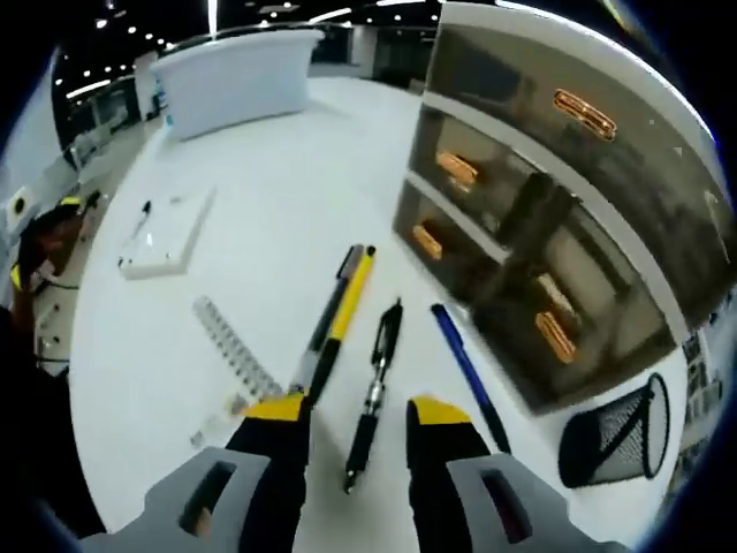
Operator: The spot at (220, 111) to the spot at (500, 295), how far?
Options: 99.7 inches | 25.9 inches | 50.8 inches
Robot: 25.9 inches
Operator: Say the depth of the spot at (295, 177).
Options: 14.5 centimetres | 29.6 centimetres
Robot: 29.6 centimetres
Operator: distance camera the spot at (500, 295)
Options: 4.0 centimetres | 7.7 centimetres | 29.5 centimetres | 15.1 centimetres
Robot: 15.1 centimetres
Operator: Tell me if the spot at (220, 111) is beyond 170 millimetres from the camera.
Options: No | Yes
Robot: Yes
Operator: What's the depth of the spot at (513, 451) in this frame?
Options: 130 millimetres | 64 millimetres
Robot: 130 millimetres
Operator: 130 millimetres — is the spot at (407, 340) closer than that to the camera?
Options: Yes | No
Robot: No
